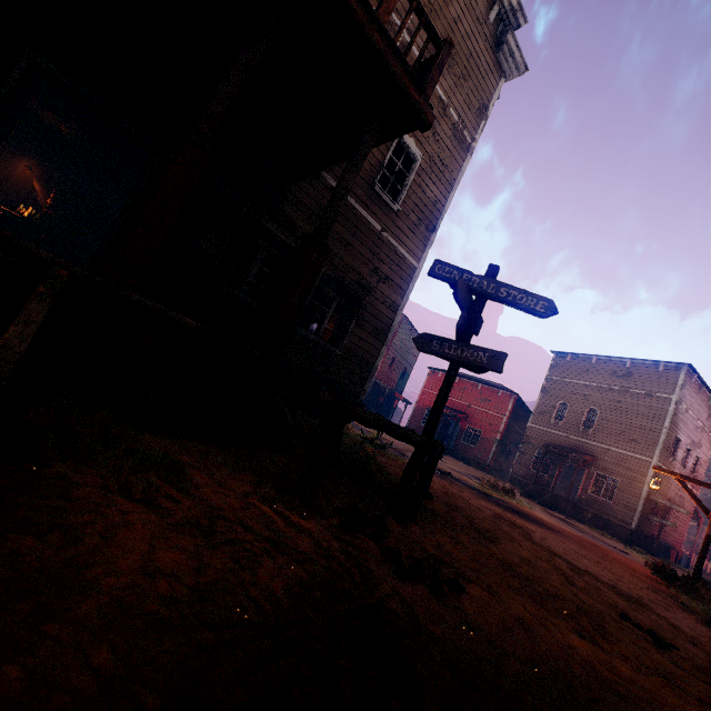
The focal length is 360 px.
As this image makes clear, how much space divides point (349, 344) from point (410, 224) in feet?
11.7

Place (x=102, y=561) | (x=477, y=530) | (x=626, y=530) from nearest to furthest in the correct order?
1. (x=102, y=561)
2. (x=477, y=530)
3. (x=626, y=530)

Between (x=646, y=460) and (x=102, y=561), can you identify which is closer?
(x=102, y=561)

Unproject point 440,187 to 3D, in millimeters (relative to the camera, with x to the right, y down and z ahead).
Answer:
(2318, -4590, 9695)

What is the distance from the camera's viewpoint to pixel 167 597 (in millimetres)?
1265

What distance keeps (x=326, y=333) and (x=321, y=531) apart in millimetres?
9117

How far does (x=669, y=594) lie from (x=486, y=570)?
770 centimetres

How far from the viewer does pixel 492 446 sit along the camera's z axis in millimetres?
28453

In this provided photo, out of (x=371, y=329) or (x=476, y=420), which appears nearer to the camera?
(x=371, y=329)

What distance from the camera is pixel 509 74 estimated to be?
34.6ft

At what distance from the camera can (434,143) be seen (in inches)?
365

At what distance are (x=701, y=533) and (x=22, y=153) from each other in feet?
170

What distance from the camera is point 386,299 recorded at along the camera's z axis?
30.1 ft

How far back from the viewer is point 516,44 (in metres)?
10.1

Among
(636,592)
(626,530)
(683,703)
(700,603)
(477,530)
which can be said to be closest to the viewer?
(683,703)

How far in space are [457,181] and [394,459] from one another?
7.91 m

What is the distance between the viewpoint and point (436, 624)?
1.92 metres

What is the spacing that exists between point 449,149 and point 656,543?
74.4 feet

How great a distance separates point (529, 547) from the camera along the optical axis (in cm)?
566

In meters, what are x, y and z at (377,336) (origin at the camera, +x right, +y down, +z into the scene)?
(0.56, -0.50, 9.20)

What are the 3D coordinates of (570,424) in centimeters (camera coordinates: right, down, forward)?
(1507, 487, 2492)

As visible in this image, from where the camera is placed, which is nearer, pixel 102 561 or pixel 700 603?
pixel 102 561

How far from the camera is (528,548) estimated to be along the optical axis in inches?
217
